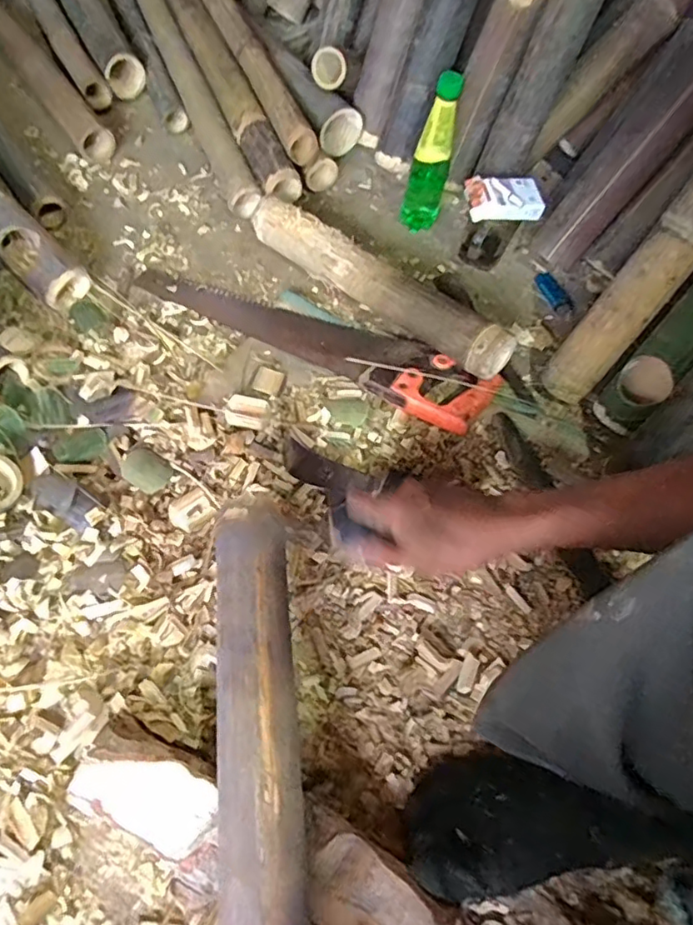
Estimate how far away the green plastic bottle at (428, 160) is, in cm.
83.1
